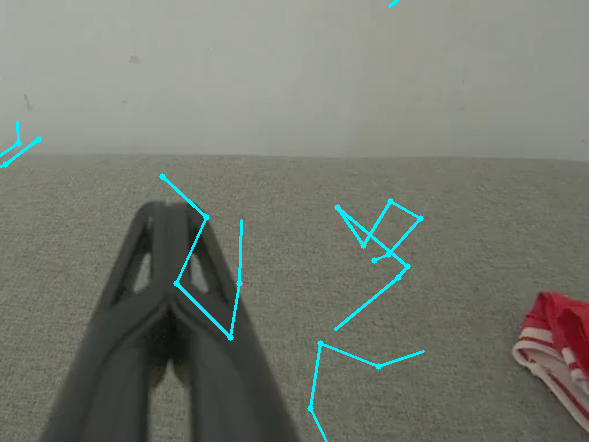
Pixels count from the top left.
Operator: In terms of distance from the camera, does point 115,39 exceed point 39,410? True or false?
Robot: True
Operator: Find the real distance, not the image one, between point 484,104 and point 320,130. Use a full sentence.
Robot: The vector from point 484,104 to point 320,130 has a length of 6.1 inches.
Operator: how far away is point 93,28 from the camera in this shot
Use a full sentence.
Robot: The picture puts point 93,28 at a depth of 20.4 inches.
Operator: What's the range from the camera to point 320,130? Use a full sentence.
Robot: The range from the camera to point 320,130 is 23.4 inches.
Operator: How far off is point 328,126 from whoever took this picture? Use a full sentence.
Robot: From the lens, point 328,126 is about 23.4 inches away.
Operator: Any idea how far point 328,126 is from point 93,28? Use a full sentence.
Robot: The direct distance between point 328,126 and point 93,28 works out to 10.1 inches.
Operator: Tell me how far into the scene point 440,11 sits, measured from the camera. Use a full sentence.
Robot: Relative to the camera, point 440,11 sits at a depth of 20.6 inches.
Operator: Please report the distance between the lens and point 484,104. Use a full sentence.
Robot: From the lens, point 484,104 is about 22.9 inches away.
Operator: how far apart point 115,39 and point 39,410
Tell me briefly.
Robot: Straight-line distance, point 115,39 to point 39,410: 15.2 inches.
